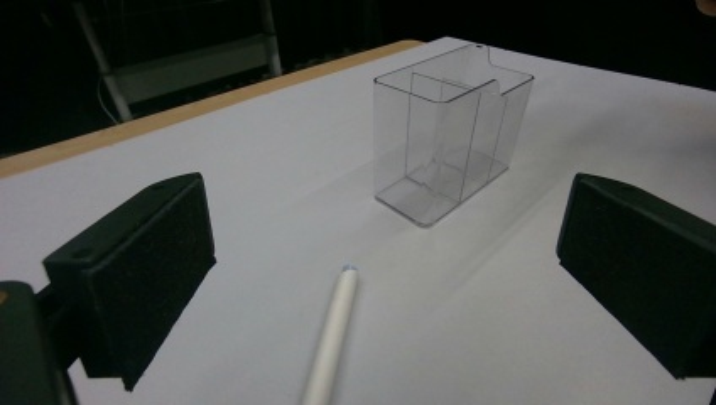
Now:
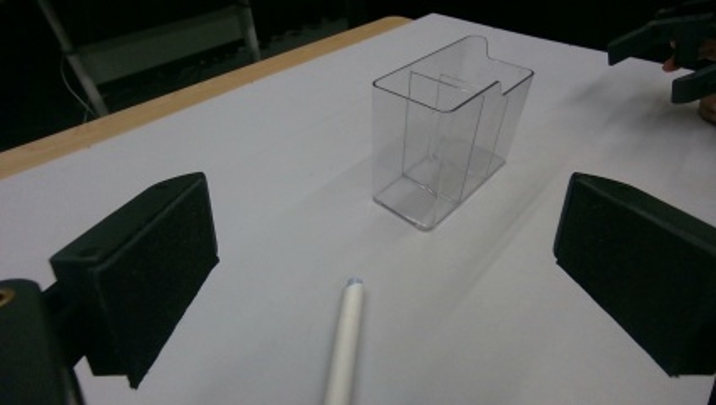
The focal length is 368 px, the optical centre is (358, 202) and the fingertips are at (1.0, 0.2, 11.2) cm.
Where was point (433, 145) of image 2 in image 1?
[435, 150]
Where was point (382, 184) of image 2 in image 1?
[384, 183]
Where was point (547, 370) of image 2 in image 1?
[541, 365]
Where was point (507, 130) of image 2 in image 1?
[508, 134]
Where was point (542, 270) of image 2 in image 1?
[541, 269]
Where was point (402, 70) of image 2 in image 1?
[404, 69]
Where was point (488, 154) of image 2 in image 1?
[490, 159]
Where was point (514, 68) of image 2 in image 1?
[515, 74]
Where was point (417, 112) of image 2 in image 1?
[419, 115]
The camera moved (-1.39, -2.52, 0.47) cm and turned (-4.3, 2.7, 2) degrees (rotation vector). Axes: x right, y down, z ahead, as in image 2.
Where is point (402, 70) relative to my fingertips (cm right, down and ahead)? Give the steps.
Match in image 1: (404, 69)
Lens distortion: small
Corrected for the turn = (404, 69) rotated by (4.3, -2.7, -2) degrees = (382, 36)
Parallax in y = 36 - 70 = -34 px
Pixels from centre = 36 - 202 = -166 px
Depth = (focal length * move down - pixels from centre * move ahead) / parallax = (368 * (-2.52) - (-166) * 0.47) / (-34) = (-927.36 - (-78.02)) / (-34) = -849.34 / (-34) = 25.0 cm
Right of the camera = (x - centre x) * depth / focal length = (402 - 358) * 25.0 / 368 = 3.0 cm
Down from the camera = (y - centre y) * depth / focal length = (70 - 202) * 25.0 / 368 = -9.0 cm
Offset = (right, down, depth) - fingertips = (3.0, -9.0, 25.0) - (1.0, 0.2, 11.2) = (2.0, -9.2, 13.8) cm
Between the fingers? no
